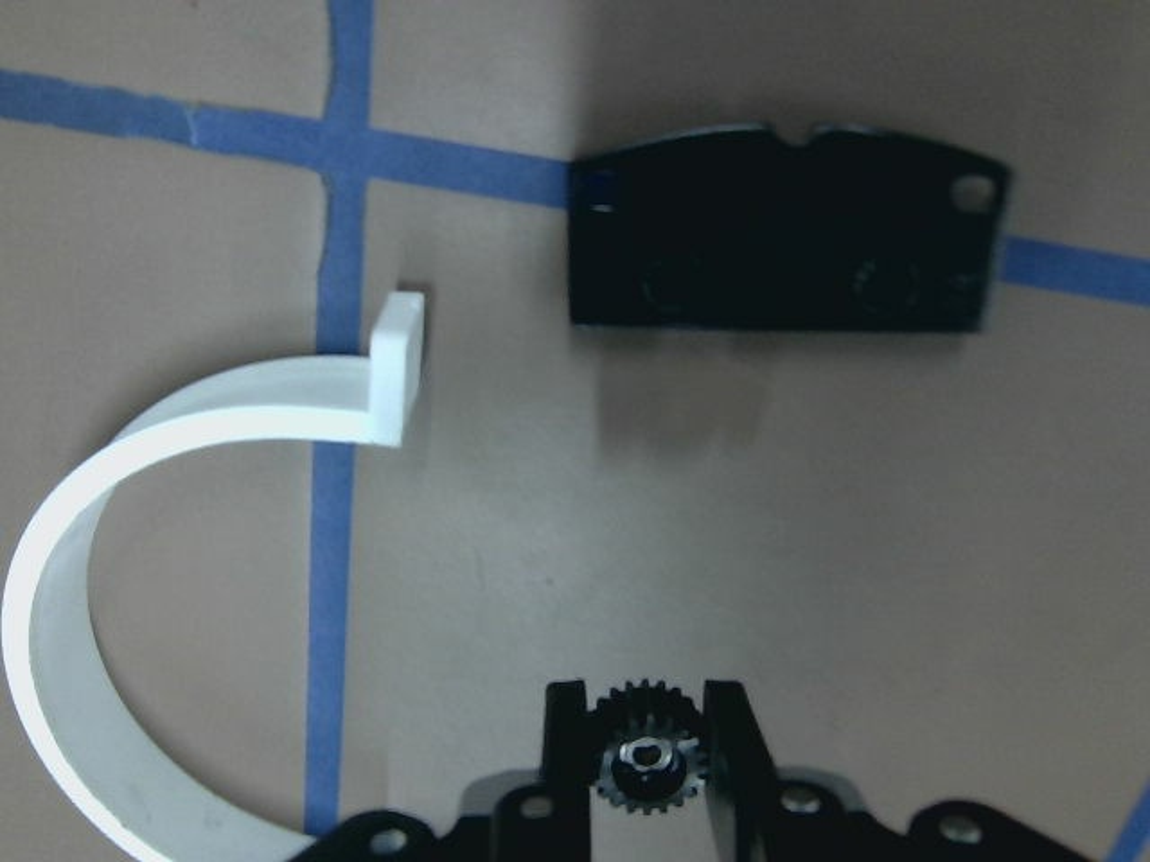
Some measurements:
Tell me if the flat black plate is wider than 74 millimeters.

No.

The flat black plate — real length in millimetres? Reply in plain English.

I make the flat black plate about 87 millimeters.

For this image, determine the depth of the white arc strip. (Unit: millimetres) Reply in plain English.

Roughly 168 millimeters.

